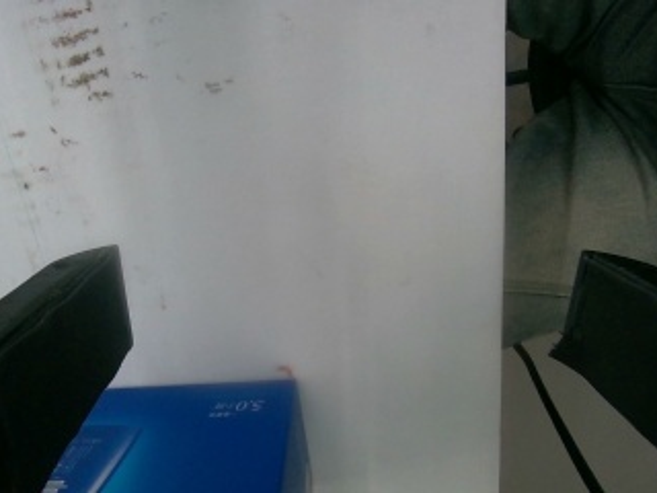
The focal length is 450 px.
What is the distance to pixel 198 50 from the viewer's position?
24.6 centimetres

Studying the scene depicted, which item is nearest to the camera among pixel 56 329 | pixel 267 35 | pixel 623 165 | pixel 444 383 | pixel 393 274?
pixel 56 329

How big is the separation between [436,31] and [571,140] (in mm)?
225

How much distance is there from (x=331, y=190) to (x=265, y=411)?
0.14m

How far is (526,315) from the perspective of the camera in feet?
1.34

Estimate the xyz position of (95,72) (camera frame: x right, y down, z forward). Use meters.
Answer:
(-0.135, -0.101, 0.249)

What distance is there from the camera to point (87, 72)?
24.9 centimetres

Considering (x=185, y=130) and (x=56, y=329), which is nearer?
(x=56, y=329)

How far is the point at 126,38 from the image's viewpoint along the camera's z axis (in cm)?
24.4

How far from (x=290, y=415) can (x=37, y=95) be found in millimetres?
245

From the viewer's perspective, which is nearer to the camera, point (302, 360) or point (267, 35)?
point (267, 35)

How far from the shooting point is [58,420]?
0.07m

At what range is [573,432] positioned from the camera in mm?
1110

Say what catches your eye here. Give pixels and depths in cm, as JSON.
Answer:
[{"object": "blue box", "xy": [196, 436], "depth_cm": 25.6}]

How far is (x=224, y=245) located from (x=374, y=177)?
0.10 metres

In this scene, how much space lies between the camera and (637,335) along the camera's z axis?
0.08 meters

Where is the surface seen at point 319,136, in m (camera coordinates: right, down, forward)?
(-0.006, -0.064, 0.260)

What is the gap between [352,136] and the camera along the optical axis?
260 millimetres
